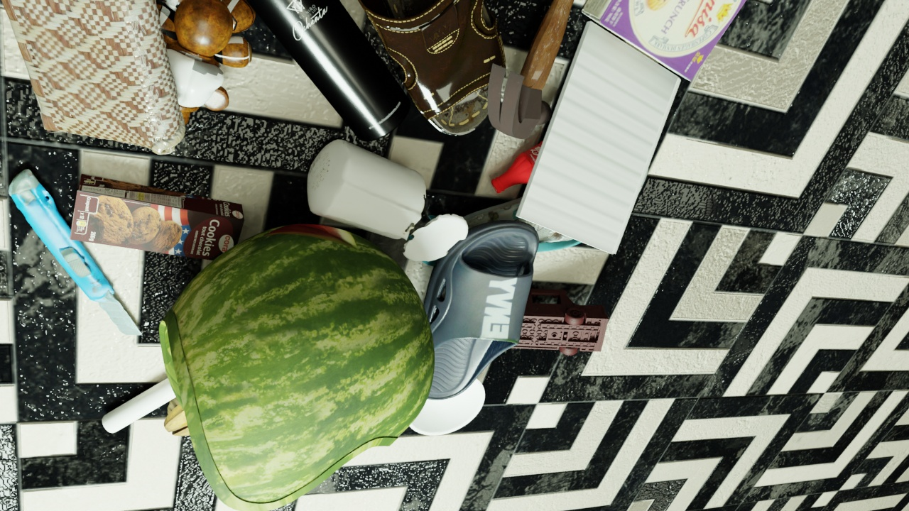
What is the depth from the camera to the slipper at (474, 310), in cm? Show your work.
Opposite edges: (491, 222), (452, 397)
Real size parallel to the image plane ≈ 20.3 cm
Size in pixels = √((491 - 452)² + (397 - 222)²) = 179 px
Focal length ≈ 650 px
Distance = focal length · real size / size in pixels = 650 · 20.3 / 179 = 73.7 cm
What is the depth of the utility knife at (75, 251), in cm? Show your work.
Opposite edges: (15, 176), (129, 334)
Real size parallel to the image plane ≈ 18.6 cm
Size in pixels = √((129 - 15)² + (334 - 176)²) = 195 px
Distance = focal length · real size / size in pixels = 650 · 18.6 / 195 = 62.0 cm
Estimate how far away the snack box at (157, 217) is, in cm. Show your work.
Opposite edges: (74, 205), (239, 236)
Real size parallel to the image plane ≈ 15.8 cm
Size in pixels = √((239 - 74)² + (236 - 205)²) = 168 px
Distance = focal length · real size / size in pixels = 650 · 15.8 / 168 = 61.1 cm
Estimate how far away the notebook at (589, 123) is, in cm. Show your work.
Opposite edges: (634, 48), (565, 236)
Real size parallel to the image plane ≈ 21.6 cm
Size in pixels = √((634 - 565)² + (236 - 48)²) = 200 px
Distance = focal length · real size / size in pixels = 650 · 21.6 / 200 = 70.2 cm
